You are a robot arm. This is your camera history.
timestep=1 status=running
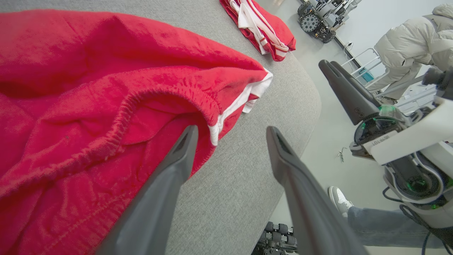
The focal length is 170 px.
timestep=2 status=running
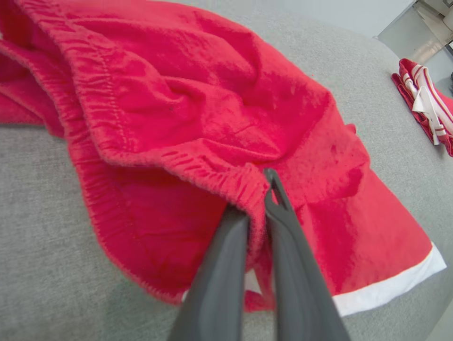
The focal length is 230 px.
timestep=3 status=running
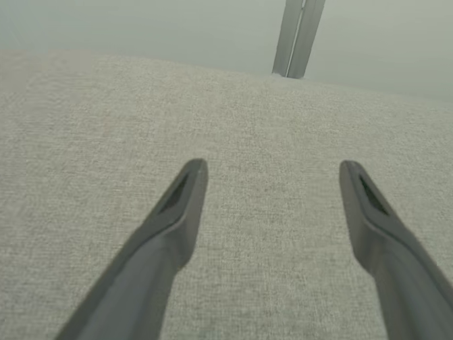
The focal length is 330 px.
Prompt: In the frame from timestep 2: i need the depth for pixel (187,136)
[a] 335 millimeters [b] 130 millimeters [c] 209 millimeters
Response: b

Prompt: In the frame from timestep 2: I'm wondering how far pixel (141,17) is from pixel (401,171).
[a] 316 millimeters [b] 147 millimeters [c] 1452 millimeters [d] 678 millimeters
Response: a

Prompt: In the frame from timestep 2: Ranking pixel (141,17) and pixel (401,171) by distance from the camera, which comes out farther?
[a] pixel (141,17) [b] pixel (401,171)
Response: b

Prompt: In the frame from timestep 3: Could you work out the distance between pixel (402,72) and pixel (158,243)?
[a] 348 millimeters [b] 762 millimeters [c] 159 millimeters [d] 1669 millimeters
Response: b

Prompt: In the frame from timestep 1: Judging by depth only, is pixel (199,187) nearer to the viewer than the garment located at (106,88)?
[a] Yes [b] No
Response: b

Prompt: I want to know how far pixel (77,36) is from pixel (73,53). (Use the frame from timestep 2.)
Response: 13 millimeters

